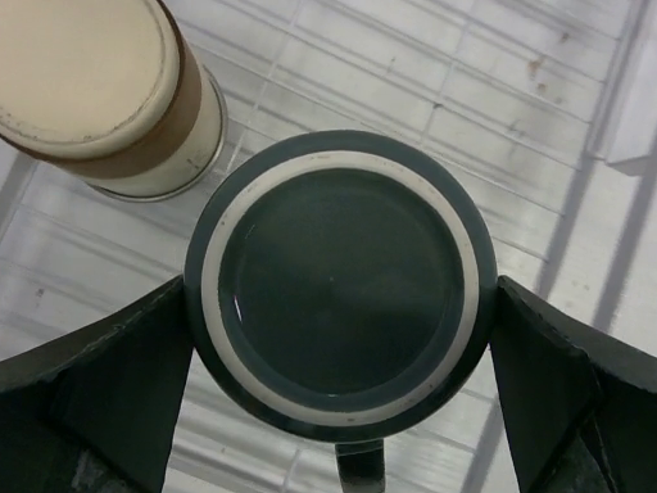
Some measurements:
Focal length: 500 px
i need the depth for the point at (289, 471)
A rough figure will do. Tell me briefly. Roughly 29 centimetres.
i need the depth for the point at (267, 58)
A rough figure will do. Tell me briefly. Roughly 30 centimetres.
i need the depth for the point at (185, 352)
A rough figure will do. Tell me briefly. Roughly 14 centimetres.
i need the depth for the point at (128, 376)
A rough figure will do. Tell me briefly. Roughly 11 centimetres.
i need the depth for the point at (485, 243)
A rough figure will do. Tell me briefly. Roughly 13 centimetres.
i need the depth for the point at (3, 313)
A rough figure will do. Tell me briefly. Roughly 28 centimetres.
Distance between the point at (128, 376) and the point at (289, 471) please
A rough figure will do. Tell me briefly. Roughly 21 centimetres.
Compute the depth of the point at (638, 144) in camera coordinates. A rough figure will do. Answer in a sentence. It's about 31 centimetres away.
